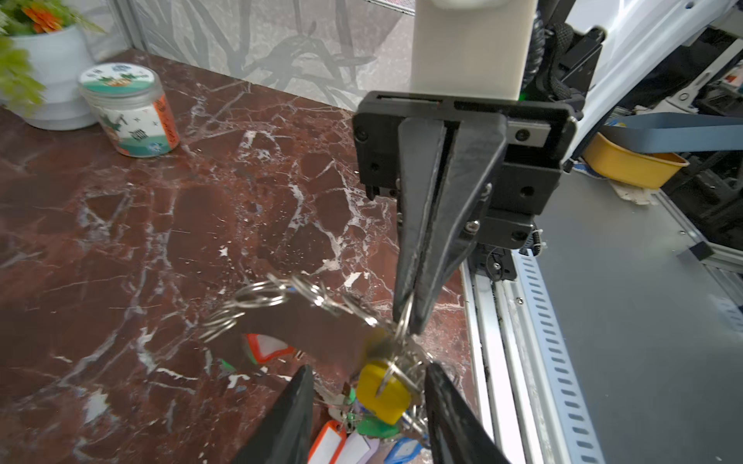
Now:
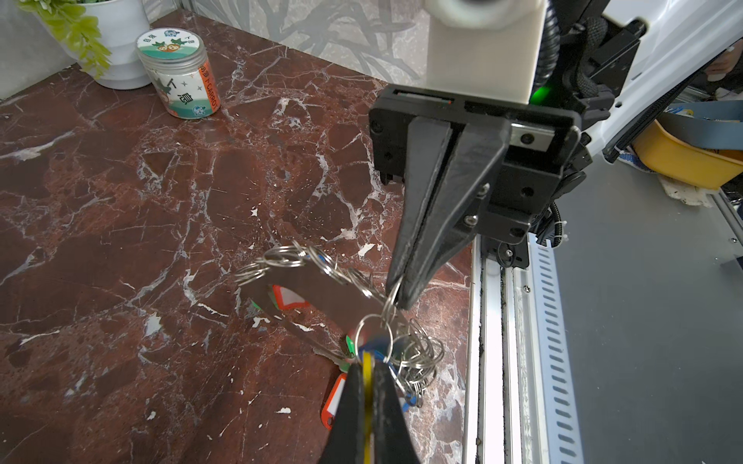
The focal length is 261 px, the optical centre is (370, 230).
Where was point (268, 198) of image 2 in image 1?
[239, 235]
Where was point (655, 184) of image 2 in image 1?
[608, 188]
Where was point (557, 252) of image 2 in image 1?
[539, 260]
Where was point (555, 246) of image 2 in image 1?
[536, 254]
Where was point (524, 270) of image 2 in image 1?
[513, 282]
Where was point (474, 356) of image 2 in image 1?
[481, 381]
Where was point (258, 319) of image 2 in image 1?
[235, 377]
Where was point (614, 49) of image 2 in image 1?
[580, 54]
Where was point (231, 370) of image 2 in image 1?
[204, 449]
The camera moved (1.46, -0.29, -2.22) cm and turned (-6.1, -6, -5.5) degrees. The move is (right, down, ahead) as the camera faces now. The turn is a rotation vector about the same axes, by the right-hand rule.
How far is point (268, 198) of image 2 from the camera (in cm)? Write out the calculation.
In image 1: (239, 235)
Lens distortion: small
Without the rotation = (239, 235) rotated by (6.1, 6, 5.5) degrees = (272, 197)
Shift in x = 272 - 268 = 4 px, too small to triangulate
Depth ≈ 37.0 cm
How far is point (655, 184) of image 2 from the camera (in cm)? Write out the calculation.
In image 1: (608, 188)
Lens distortion: small
Without the rotation = (608, 188) rotated by (6.1, 6, 5.5) degrees = (674, 180)
Shift in x = 674 - 655 = 19 px
Pixels from centre = 674 - 370 = 304 px
Depth = (focal length · move right - pixels from centre · move ahead) / shift = (261 · 1.46 - 304 · (-2.22)) / 19 = (381.06 - (-674.88)) / 19 = 1055.94 / 19 = 55.6 cm
